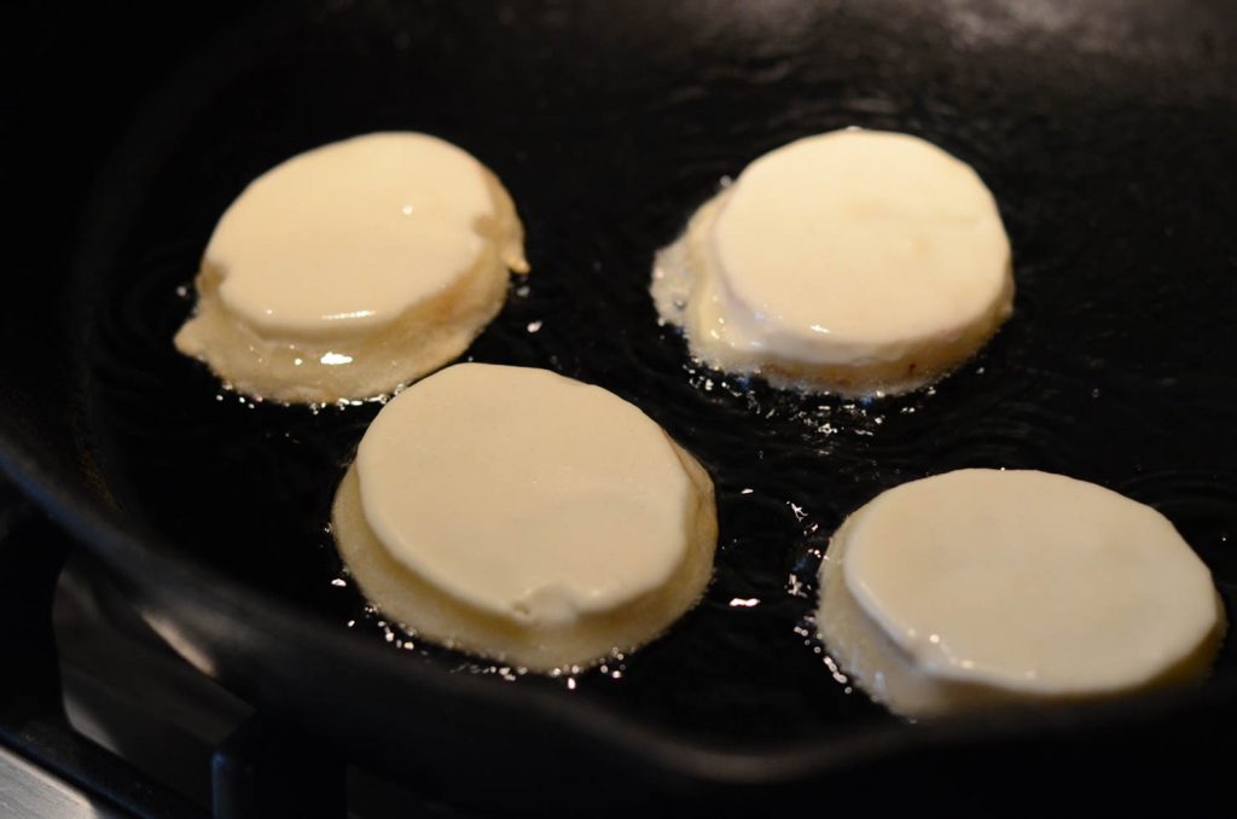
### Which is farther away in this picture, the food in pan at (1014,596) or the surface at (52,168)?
surface at (52,168)

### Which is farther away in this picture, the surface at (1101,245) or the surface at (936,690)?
surface at (1101,245)

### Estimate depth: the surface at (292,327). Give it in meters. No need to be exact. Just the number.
0.39

